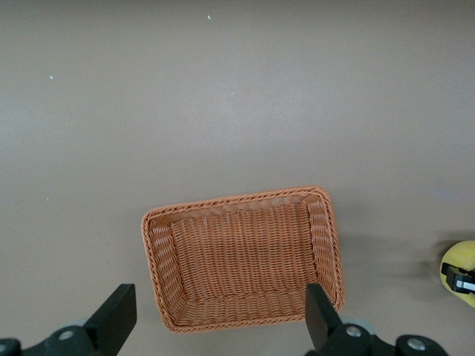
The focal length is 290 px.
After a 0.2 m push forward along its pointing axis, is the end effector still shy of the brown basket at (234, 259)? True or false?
True.

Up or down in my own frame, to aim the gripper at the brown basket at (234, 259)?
Down.

